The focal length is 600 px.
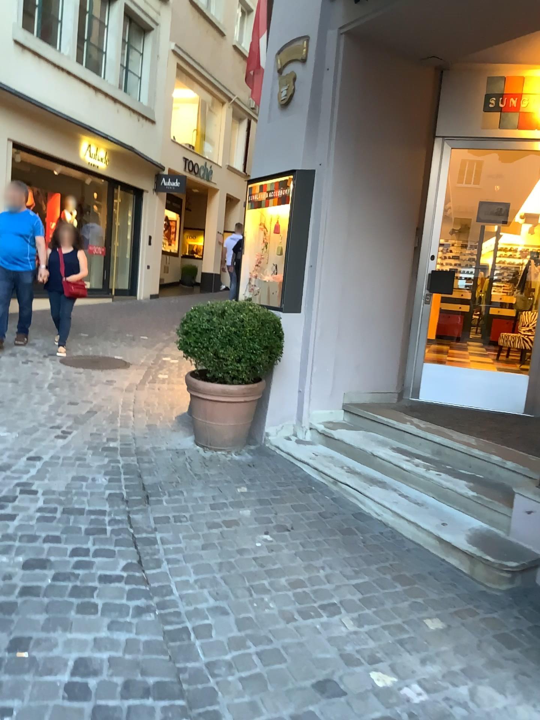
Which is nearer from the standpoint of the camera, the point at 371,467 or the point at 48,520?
the point at 48,520

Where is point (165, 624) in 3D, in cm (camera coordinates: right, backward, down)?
(-36, -212, 96)

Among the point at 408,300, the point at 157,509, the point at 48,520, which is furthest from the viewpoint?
the point at 408,300

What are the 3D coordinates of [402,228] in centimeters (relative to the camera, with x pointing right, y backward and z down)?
(101, -453, -94)

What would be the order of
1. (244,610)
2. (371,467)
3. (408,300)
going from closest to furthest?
1. (244,610)
2. (371,467)
3. (408,300)

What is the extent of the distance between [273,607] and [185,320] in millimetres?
2144

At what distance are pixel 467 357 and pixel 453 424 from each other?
3.40 ft

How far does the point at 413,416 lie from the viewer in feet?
13.8

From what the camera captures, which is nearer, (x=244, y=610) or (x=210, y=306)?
(x=244, y=610)

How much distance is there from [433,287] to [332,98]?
66.0 inches

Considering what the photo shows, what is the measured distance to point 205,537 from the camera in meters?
2.82

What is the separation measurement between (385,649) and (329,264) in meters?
2.62

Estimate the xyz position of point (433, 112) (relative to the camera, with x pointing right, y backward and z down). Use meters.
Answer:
(1.24, -4.53, -1.81)

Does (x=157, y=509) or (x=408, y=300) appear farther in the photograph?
(x=408, y=300)

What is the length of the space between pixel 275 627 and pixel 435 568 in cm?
91

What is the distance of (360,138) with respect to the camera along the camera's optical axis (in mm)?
4141

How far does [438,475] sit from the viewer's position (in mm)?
3336

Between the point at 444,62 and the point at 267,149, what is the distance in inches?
57.9

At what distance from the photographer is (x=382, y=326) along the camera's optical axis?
179 inches

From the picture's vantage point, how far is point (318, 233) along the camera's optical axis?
161 inches

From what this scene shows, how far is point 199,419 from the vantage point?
13.3 feet

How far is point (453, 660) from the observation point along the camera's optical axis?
209cm

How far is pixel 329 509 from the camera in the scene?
10.8 feet
